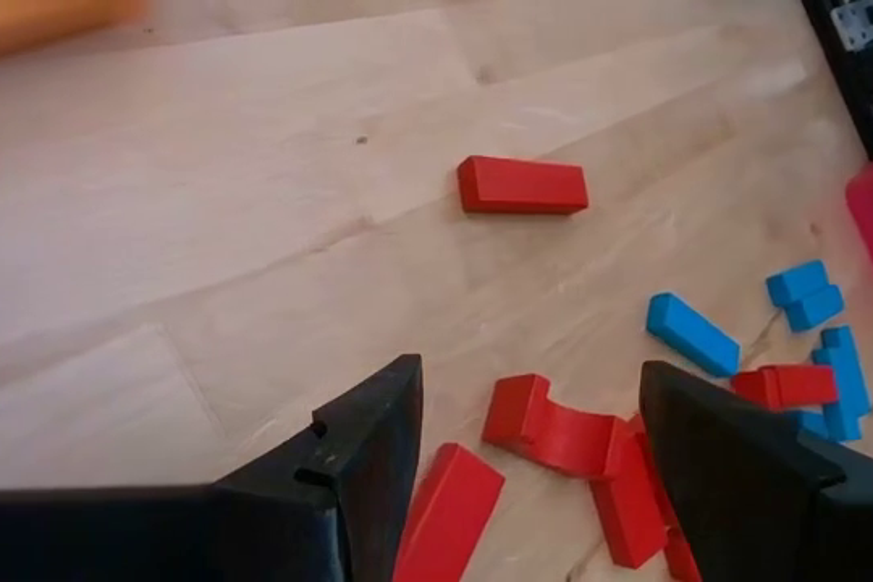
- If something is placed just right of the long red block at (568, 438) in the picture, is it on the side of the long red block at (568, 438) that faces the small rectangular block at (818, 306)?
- yes
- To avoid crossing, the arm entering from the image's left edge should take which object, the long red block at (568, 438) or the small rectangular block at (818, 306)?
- the long red block
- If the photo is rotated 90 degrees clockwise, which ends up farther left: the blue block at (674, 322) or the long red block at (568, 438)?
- the long red block
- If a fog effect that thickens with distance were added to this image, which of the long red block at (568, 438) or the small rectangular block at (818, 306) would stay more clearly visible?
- the long red block
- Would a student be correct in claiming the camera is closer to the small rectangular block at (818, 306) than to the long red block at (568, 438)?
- no
